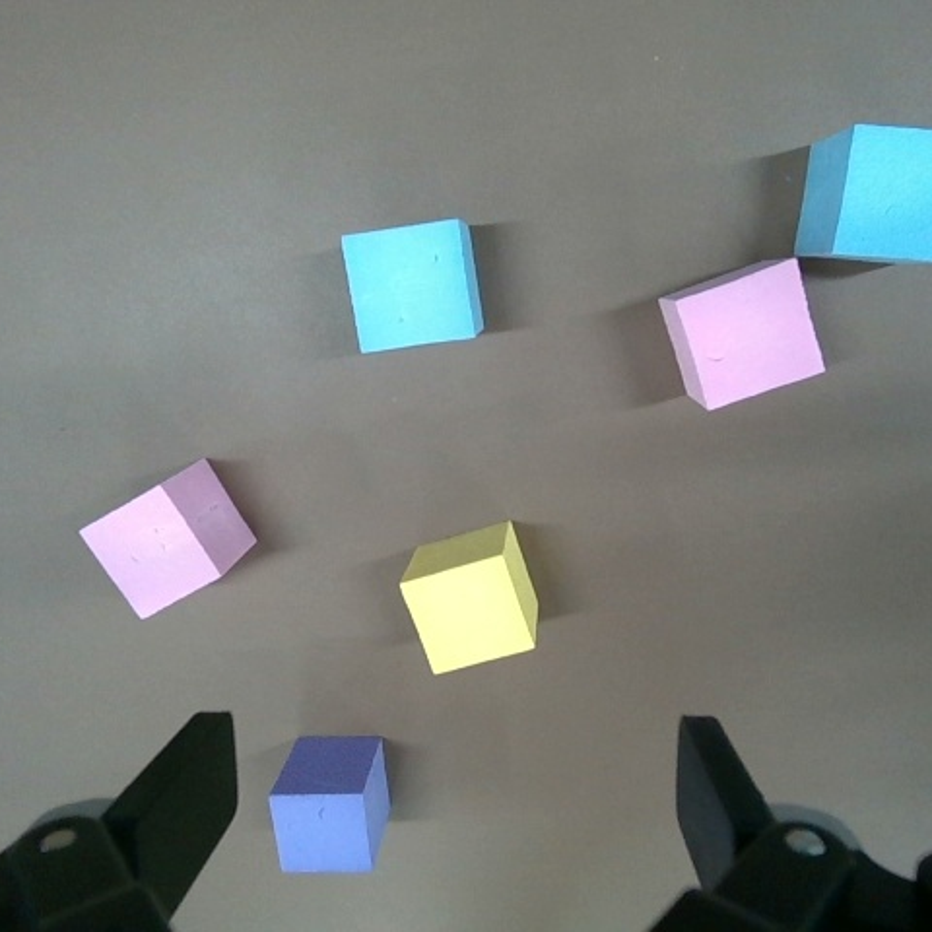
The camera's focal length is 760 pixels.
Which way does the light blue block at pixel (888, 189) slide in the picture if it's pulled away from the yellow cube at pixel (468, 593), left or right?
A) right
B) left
A) right

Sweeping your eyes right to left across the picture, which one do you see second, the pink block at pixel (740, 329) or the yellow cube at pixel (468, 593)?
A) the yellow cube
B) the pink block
A) the yellow cube

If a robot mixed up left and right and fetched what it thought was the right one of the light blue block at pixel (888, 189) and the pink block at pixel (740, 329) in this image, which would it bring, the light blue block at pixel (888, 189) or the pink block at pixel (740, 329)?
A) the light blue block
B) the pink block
B) the pink block

